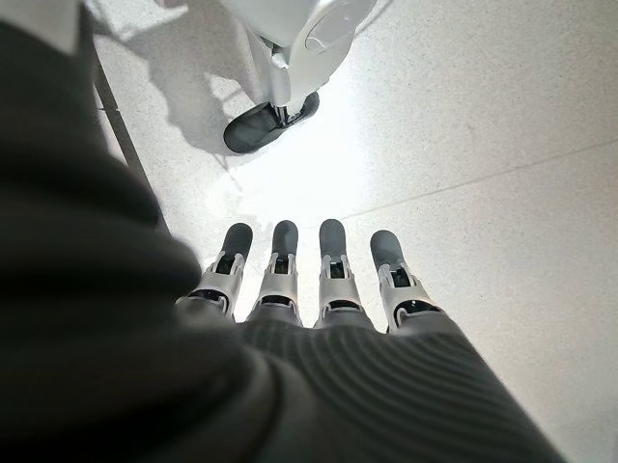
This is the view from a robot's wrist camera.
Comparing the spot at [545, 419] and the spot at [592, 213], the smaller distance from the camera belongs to the spot at [592, 213].
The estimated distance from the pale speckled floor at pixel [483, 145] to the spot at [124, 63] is 67 cm.
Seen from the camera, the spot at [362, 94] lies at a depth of 52 cm.
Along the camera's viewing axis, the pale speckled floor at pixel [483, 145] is 54 cm out.
